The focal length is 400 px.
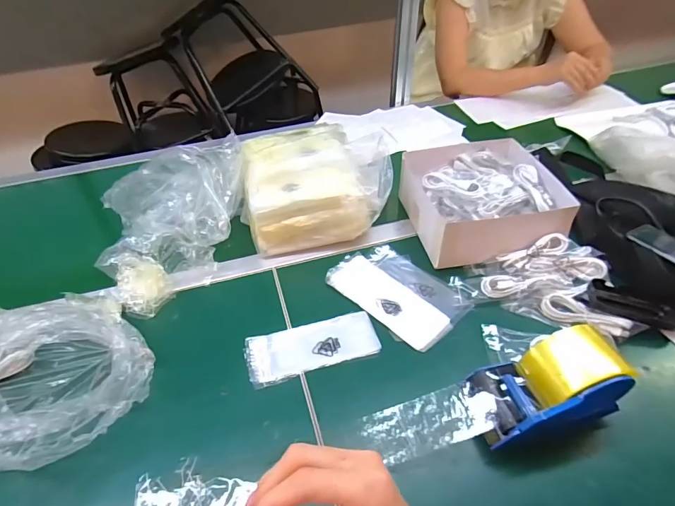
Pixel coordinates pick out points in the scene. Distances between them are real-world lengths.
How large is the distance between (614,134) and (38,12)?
184.3cm

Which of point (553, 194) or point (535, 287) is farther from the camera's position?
point (553, 194)

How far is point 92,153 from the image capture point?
4.848 ft

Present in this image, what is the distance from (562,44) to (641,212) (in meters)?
0.853

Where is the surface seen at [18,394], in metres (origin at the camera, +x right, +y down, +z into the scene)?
(-0.402, 0.179, 0.482)

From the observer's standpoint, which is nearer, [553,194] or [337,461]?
[337,461]

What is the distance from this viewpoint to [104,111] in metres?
1.950

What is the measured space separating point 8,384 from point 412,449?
50.1 centimetres

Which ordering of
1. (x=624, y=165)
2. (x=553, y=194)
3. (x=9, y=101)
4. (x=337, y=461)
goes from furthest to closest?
(x=9, y=101) → (x=624, y=165) → (x=553, y=194) → (x=337, y=461)

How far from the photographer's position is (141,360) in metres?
0.476

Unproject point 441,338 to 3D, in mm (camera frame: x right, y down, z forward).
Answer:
(135, 112, 537)

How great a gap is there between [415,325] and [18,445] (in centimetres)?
49.9

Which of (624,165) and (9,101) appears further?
(9,101)

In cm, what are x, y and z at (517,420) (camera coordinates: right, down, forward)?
(18.0, 16.9, 41.7)

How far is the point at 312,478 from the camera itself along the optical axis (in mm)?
241

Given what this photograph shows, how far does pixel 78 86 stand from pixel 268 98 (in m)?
0.981

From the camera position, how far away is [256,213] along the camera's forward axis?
61.0 centimetres

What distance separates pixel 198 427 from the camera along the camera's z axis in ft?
1.661

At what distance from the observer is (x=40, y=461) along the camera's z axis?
41.2 cm

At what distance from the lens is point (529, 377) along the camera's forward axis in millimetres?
443

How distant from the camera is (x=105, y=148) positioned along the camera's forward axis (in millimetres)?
1465

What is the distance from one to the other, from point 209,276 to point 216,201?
0.122m

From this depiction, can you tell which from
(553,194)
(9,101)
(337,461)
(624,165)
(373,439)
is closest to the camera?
(337,461)
